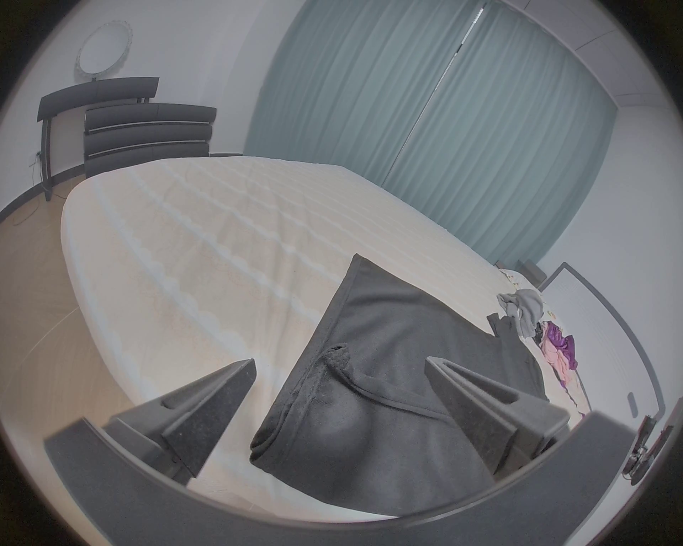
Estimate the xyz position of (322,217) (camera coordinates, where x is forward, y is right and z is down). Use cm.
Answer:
(39.1, -4.1, -12.2)

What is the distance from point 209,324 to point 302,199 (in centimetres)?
36.7

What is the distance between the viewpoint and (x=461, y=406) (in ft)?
0.181

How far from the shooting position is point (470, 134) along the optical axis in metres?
1.051

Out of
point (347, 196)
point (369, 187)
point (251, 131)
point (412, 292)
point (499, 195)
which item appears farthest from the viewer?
point (251, 131)

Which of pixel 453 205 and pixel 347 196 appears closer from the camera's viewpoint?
pixel 347 196

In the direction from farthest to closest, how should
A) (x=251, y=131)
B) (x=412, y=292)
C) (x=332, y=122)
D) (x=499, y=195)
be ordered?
1. (x=251, y=131)
2. (x=332, y=122)
3. (x=499, y=195)
4. (x=412, y=292)

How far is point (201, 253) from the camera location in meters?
0.182

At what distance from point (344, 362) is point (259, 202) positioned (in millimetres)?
316

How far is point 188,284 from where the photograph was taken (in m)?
0.151

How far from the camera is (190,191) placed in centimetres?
25.6

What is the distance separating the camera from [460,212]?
4.526 feet

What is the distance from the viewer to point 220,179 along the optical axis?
13.13 inches

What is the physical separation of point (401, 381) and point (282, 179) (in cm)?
54.8

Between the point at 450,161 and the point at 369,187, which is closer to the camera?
the point at 369,187

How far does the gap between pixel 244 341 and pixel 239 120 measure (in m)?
2.365

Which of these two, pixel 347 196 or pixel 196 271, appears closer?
pixel 196 271

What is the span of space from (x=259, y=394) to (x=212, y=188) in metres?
0.365

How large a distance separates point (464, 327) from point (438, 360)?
11.56 inches

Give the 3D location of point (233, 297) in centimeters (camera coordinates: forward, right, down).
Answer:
(16.7, -10.6, 2.4)

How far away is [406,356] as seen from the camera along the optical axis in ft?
0.668

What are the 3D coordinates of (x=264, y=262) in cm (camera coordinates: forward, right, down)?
(22.0, -9.5, -1.4)

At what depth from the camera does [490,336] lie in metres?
0.326
